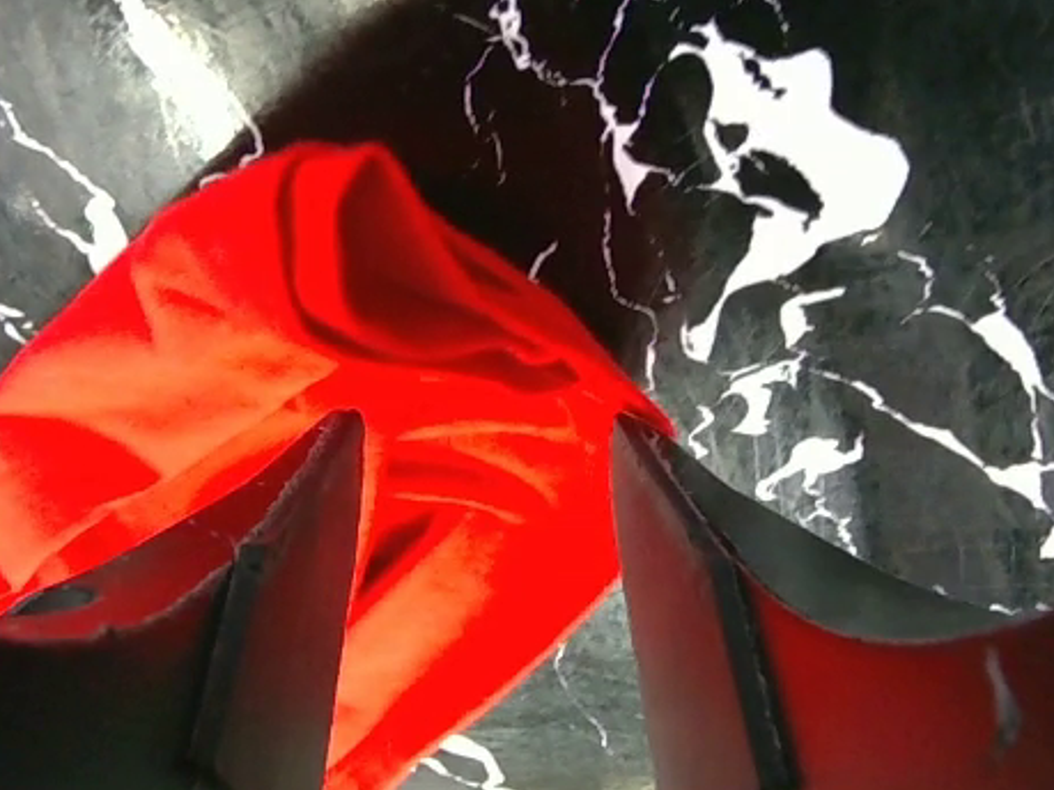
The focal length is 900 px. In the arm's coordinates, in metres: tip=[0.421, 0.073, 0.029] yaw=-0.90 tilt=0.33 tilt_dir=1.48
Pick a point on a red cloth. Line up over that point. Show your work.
Red cloth: at (292, 295)
Where the gripper would land: (499, 390)
Gap right in the image ≈ -0.033 m
Gap up in the image ≈ 0.020 m
Image right, in the arm's axes = (cos(yaw), sin(yaw)) = (cos(-0.90), sin(-0.90)) = (0.622, -0.783)
Image up, in the arm's axes = (-sin(yaw), cos(yaw)) = (0.783, 0.622)
Move = gap right × image right + gap up × image up = -0.033 × (0.622, -0.783) + 0.020 × (0.783, 0.622) = (-0.005, 0.038) m
New position = tip + move = (0.421, 0.073) + (-0.005, 0.038) = (0.416, 0.111) m
Distance to move = √((-0.005)² + 0.038²) = 0.038 m
Lined up to begin with (within 0.02 m)? 0.038 ≥ 0.02, so no
